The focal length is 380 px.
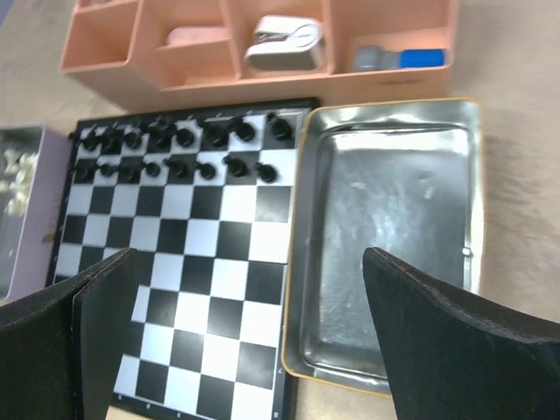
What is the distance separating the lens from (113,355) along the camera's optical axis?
0.116 metres

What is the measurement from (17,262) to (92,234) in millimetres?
77

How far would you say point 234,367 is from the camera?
296mm

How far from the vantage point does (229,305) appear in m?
0.308

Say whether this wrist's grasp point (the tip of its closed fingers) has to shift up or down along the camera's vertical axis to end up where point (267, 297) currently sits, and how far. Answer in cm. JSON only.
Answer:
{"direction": "down", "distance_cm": 5.1}

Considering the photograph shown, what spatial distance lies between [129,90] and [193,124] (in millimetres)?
70

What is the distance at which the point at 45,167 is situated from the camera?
1.265 ft

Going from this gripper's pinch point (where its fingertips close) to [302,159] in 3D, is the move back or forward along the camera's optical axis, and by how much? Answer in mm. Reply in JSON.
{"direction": "forward", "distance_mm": 155}

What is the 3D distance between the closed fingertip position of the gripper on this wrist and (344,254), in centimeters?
16.4

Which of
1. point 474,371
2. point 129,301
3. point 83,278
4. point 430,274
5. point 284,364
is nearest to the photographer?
point 474,371

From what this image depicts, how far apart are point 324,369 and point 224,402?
0.083m

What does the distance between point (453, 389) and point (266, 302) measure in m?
0.223

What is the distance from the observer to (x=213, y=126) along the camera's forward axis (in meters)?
0.343

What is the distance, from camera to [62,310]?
0.086m

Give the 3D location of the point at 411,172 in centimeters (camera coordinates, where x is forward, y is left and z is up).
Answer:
(29.6, -9.9, 2.8)

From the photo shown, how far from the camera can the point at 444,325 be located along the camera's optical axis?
8.8 centimetres

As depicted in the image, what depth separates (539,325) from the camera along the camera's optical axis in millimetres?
76

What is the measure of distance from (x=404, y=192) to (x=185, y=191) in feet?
0.617

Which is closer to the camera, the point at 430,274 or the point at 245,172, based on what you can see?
the point at 430,274

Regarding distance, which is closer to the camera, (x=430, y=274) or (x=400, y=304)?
(x=400, y=304)

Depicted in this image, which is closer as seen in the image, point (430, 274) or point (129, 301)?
point (129, 301)

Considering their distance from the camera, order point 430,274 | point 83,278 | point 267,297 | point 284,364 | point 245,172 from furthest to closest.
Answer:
1. point 245,172
2. point 267,297
3. point 430,274
4. point 284,364
5. point 83,278

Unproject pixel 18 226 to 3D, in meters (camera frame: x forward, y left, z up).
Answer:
(0.434, 0.315, -0.019)

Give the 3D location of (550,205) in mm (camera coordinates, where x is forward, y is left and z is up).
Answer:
(265, -181, 3)

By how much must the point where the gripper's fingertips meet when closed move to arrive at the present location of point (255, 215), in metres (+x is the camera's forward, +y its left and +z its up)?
(0.169, 0.009, 0.013)

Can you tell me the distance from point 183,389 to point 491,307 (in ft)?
0.925

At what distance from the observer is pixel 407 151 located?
30.0 centimetres
